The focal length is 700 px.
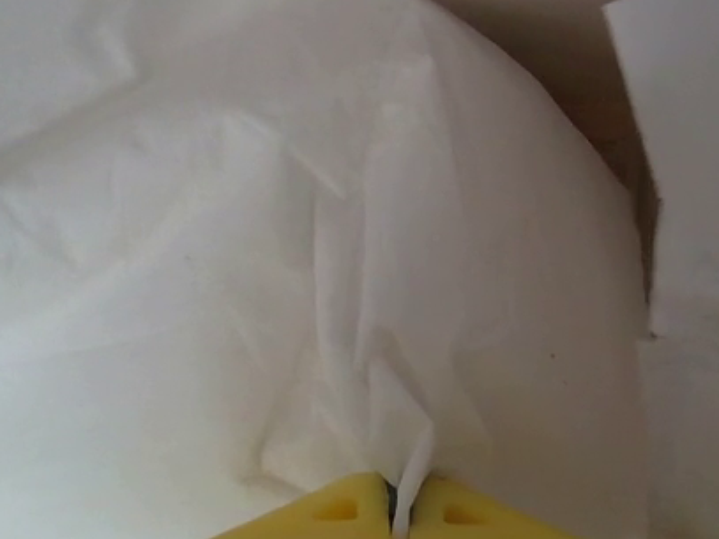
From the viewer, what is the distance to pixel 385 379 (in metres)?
0.09

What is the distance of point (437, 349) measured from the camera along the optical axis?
0.09 metres

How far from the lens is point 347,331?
0.303 feet

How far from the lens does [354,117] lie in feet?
0.34

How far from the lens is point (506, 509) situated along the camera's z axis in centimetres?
8.0

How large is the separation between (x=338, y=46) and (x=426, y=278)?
0.130 feet

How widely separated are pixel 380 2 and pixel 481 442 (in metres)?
0.07

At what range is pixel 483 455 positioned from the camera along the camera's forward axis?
0.09 metres

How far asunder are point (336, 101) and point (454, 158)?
0.068 ft

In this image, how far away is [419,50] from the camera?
101mm

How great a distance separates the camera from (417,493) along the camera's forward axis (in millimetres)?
84

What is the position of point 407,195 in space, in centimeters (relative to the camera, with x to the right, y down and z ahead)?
(0.7, -1.0, 9.5)

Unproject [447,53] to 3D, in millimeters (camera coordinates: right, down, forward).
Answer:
(13, -32, 101)

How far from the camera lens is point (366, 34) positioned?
0.10 metres

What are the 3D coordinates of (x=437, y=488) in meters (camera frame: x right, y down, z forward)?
(0.010, 0.027, 0.085)
